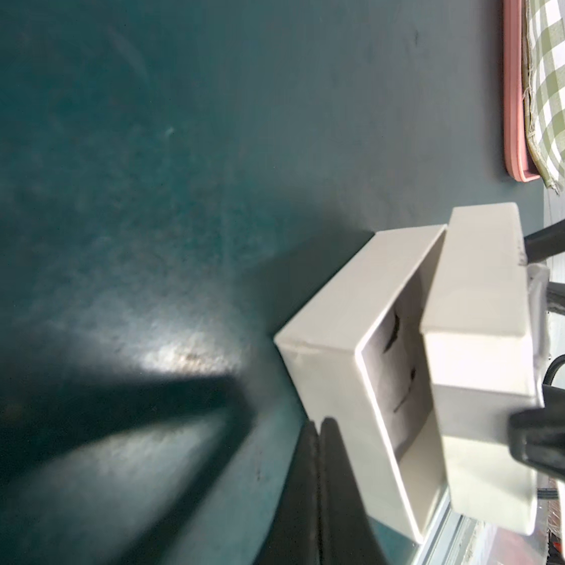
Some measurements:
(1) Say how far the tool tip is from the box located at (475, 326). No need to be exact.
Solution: 5 cm
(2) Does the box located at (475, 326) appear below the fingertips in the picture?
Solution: no
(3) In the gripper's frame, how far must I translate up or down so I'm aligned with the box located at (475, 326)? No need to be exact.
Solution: 3 cm up
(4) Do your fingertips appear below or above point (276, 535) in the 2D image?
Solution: above
